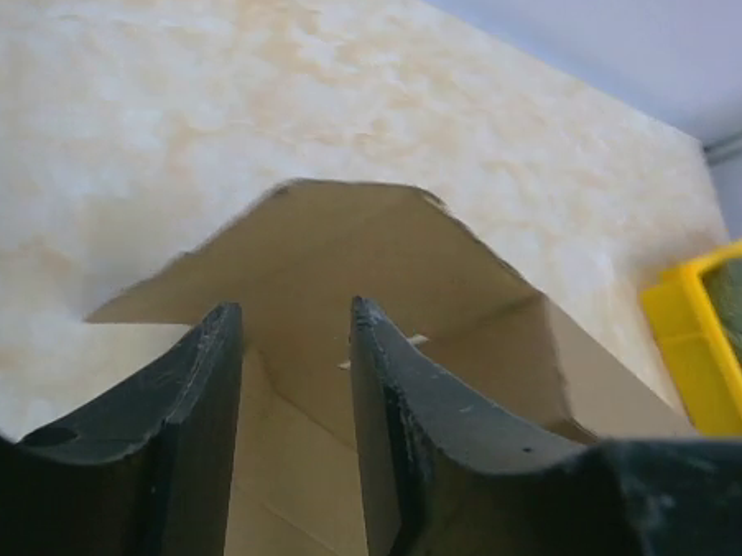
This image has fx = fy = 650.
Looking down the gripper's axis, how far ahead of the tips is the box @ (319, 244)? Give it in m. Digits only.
0.076
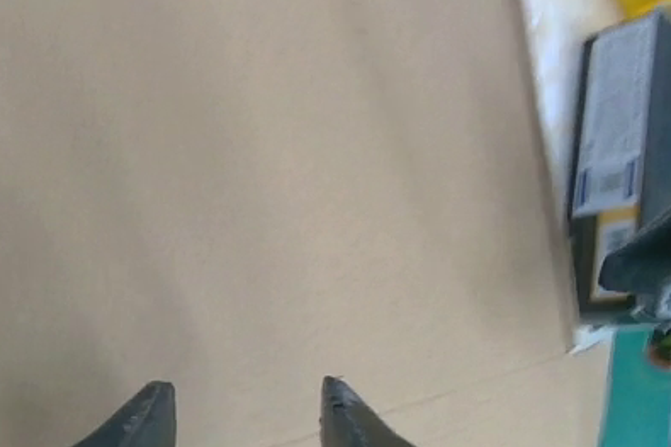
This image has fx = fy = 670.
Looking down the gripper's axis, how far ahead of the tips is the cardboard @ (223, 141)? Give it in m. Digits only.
0.097
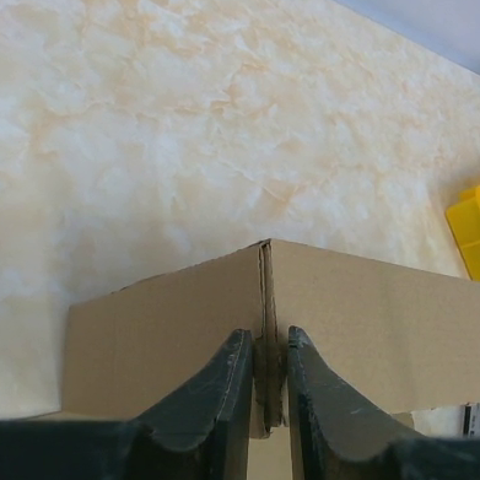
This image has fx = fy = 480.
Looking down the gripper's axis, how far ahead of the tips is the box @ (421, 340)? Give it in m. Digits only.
0.026
